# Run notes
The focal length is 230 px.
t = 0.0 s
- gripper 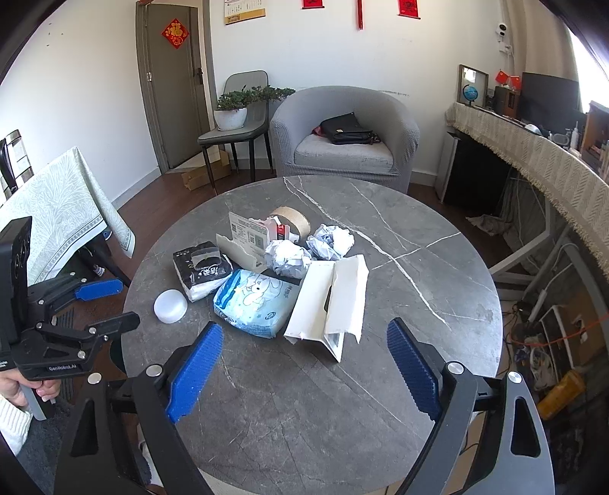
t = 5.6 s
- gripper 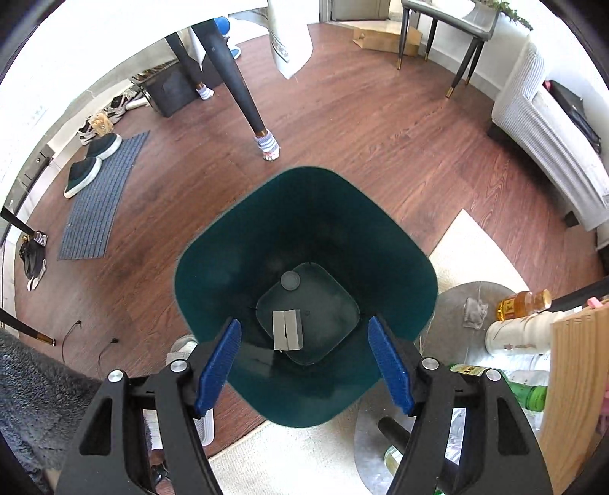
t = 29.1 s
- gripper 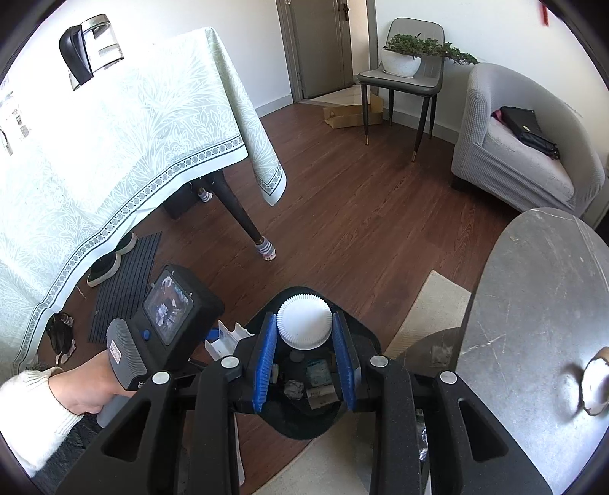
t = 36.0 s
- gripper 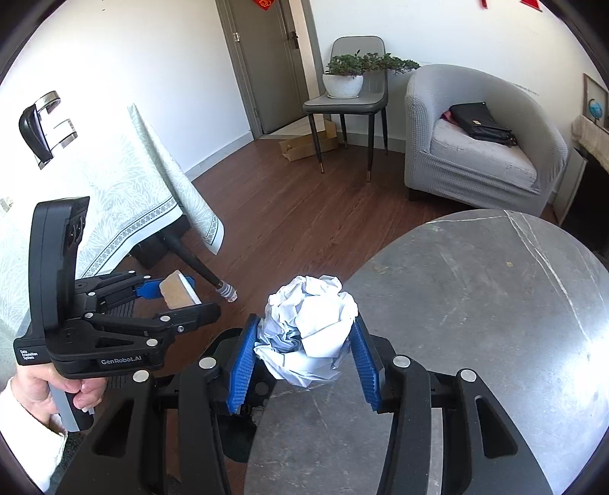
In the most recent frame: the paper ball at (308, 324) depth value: 3.8 inches
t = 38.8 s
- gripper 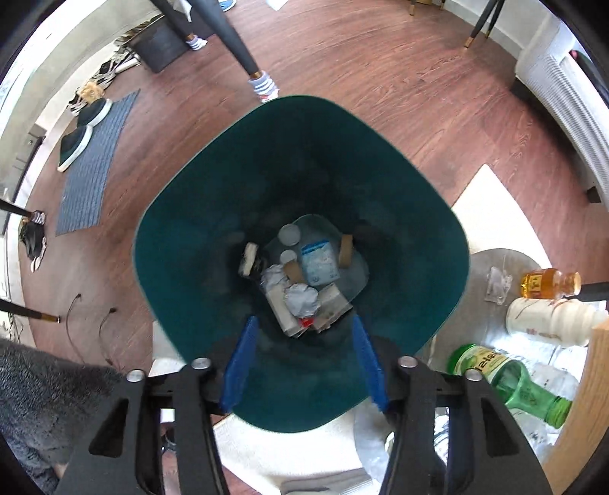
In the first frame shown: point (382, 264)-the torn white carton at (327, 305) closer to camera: the torn white carton at (327, 305)
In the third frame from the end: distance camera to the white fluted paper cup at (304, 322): 4.4 inches
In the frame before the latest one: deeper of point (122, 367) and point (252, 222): point (252, 222)
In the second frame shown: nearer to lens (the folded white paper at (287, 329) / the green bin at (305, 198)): the green bin
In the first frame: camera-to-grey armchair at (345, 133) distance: 43.6 inches
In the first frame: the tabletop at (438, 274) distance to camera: 9.8 inches
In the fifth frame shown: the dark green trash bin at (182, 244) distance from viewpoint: 9.0 inches
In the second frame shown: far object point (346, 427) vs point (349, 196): point (346, 427)
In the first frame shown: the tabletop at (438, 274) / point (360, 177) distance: 35.8 inches
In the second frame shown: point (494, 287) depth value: 13.4 inches
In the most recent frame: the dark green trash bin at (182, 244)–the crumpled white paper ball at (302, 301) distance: 7.4 inches
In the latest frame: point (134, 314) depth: 17.9 inches
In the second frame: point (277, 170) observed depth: 23.7 inches
